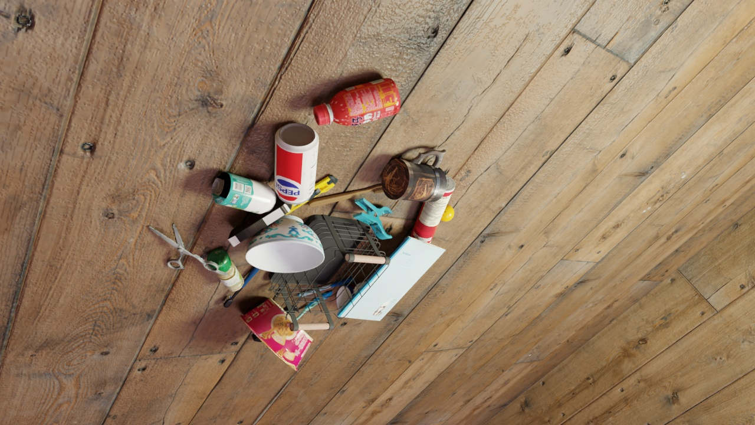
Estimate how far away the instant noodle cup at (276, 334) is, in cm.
121.7
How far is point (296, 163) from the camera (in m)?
0.878
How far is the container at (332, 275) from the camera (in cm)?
114.7
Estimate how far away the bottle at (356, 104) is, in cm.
87.8
